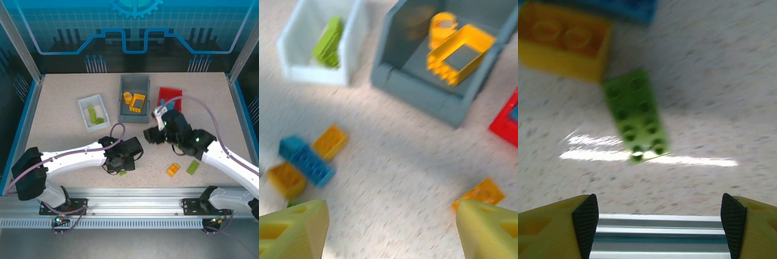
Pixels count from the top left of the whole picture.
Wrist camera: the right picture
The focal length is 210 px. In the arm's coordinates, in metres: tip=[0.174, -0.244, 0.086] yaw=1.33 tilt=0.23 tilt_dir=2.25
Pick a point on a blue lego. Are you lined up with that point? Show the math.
Blue lego: at (627, 8)
Going straight down, the gripper lands at: (648, 152)
Offset right in the picture ≈ -0.011 m
Offset up in the picture ≈ 0.091 m
Picture right, in the arm's axes = (cos(yaw), sin(yaw)) = (cos(1.33), sin(1.33)) = (0.238, 0.971)
Picture up, in the arm's axes = (-sin(yaw), cos(yaw)) = (-0.971, 0.238)
Move = offset right × picture right + offset up × picture up = -0.011 × (0.238, 0.971) + 0.091 × (-0.971, 0.238) = (-0.091, 0.011) m
New position = tip + move = (0.174, -0.244) + (-0.091, 0.011) = (0.083, -0.233) m
Length of the move = √((-0.091)² + 0.011²) = 0.092 m
Lined up (within 0.02 m)? 0.092 ≥ 0.02, so no
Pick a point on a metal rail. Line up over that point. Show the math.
Metal rail: at (657, 227)
Going straight down, the gripper lands at: (648, 152)
Offset right in the picture ≈ 0.009 m
Offset up in the picture ≈ -0.081 m
Picture right, in the arm's axes = (cos(yaw), sin(yaw)) = (cos(1.33), sin(1.33)) = (0.238, 0.971)
Picture up, in the arm's axes = (-sin(yaw), cos(yaw)) = (-0.971, 0.238)
Move = offset right × picture right + offset up × picture up = 0.009 × (0.238, 0.971) + (-0.081) × (-0.971, 0.238) = (0.081, -0.011) m
New position = tip + move = (0.174, -0.244) + (0.081, -0.011) = (0.255, -0.255) m
Length of the move = √(0.081² + (-0.011)²) = 0.082 m
Lined up already (within 0.02 m)? 0.082 ≥ 0.02, so no
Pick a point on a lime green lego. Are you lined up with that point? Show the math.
Lime green lego: at (636, 115)
Going straight down, the gripper lands at: (648, 152)
Offset right in the picture ≈ -0.008 m
Offset up in the picture ≈ 0.027 m
Picture right, in the arm's axes = (cos(yaw), sin(yaw)) = (cos(1.33), sin(1.33)) = (0.238, 0.971)
Picture up, in the arm's axes = (-sin(yaw), cos(yaw)) = (-0.971, 0.238)
Move = offset right × picture right + offset up × picture up = -0.008 × (0.238, 0.971) + 0.027 × (-0.971, 0.238) = (-0.028, -0.001) m
New position = tip + move = (0.174, -0.244) + (-0.028, -0.001) = (0.146, -0.245) m
Length of the move = √((-0.028)² + (-0.001)²) = 0.028 m
Lined up (within 0.02 m)? 0.028 ≥ 0.02, so no
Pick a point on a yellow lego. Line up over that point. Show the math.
Yellow lego: at (560, 45)
Going straight down, the gripper lands at: (648, 152)
Offset right in the picture ≈ -0.047 m
Offset up in the picture ≈ 0.070 m
Picture right, in the arm's axes = (cos(yaw), sin(yaw)) = (cos(1.33), sin(1.33)) = (0.238, 0.971)
Picture up, in the arm's axes = (-sin(yaw), cos(yaw)) = (-0.971, 0.238)
Move = offset right × picture right + offset up × picture up = -0.047 × (0.238, 0.971) + 0.070 × (-0.971, 0.238) = (-0.079, -0.029) m
New position = tip + move = (0.174, -0.244) + (-0.079, -0.029) = (0.095, -0.273) m
Length of the move = √((-0.079)² + (-0.029)²) = 0.084 m
Lined up already (within 0.02 m)? 0.084 ≥ 0.02, so no
